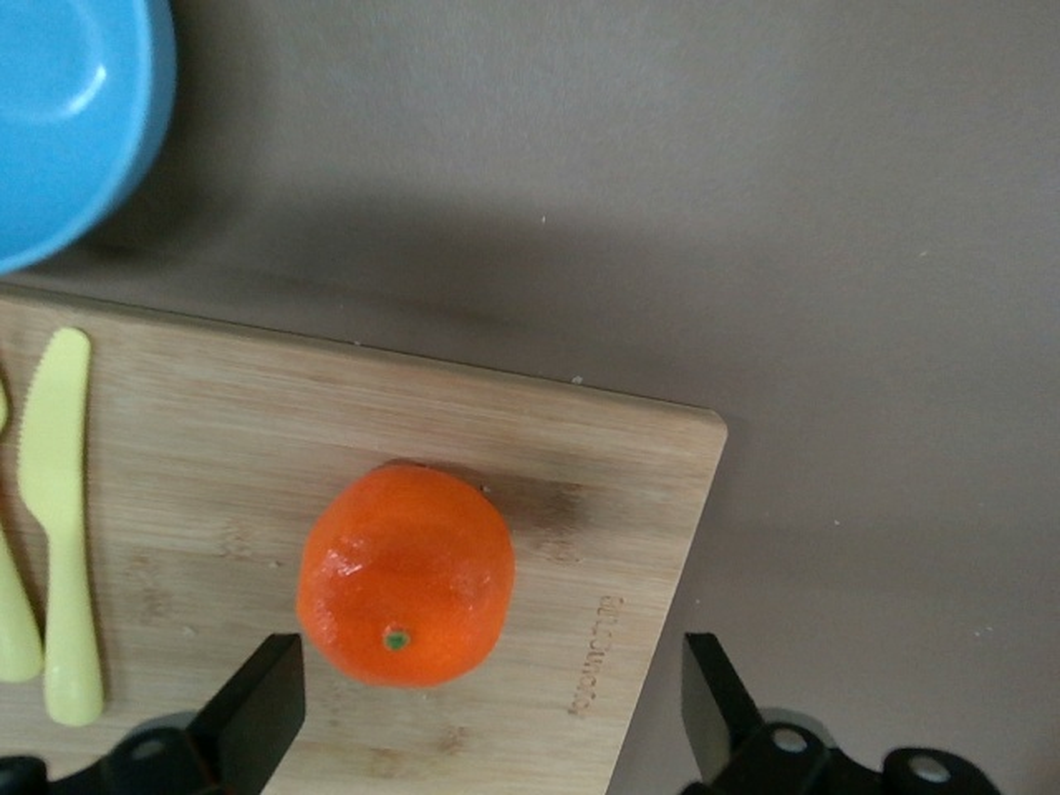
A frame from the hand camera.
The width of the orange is 3 in.
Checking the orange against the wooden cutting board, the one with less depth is the orange.
